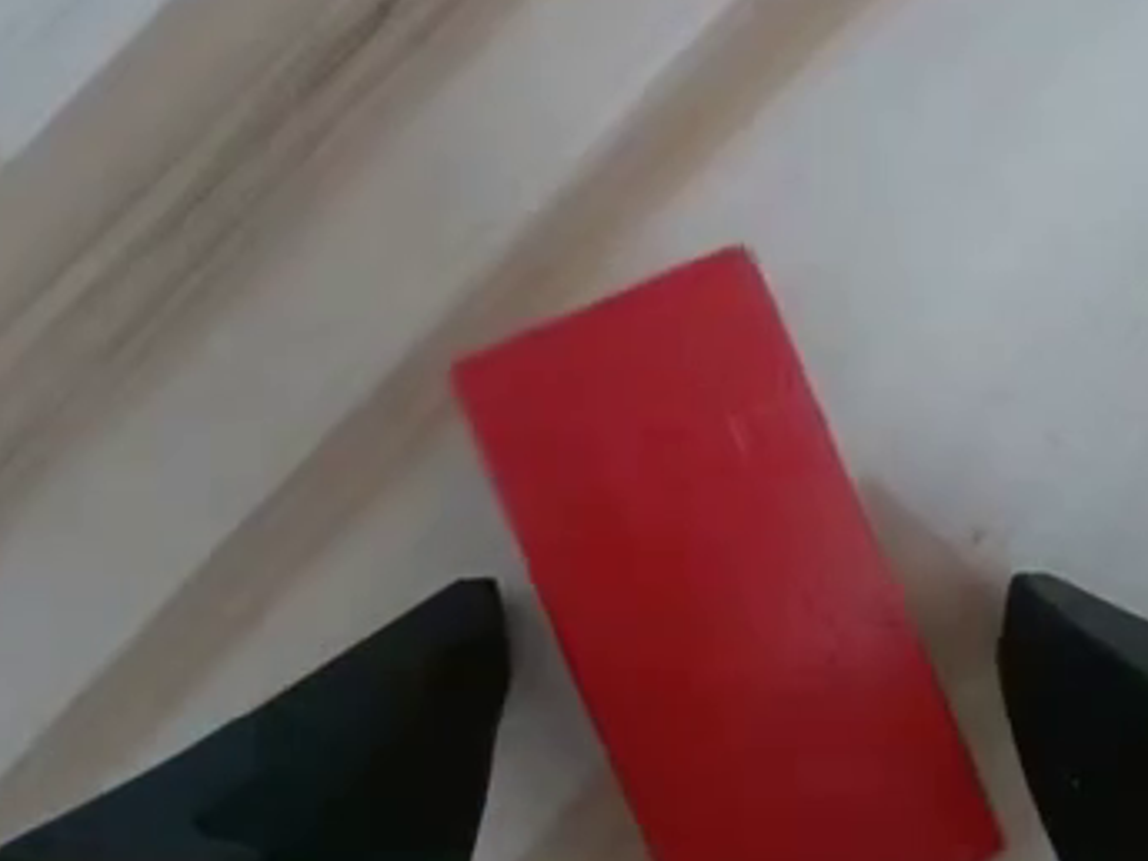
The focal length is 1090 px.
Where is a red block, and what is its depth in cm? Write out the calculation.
Location: (732, 612)
Opposite edges: (576, 678), (879, 546)
Size in the image = √((879 − 576)² + (678 − 546)²) = 331 px
Real size ≈ 2.4 cm
Depth = focal length × real size / size in the image = 1090 × 2.4 / 331 = 7.9 cm
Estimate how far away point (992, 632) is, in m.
0.10
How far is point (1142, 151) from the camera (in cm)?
9.6
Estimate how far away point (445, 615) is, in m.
0.09
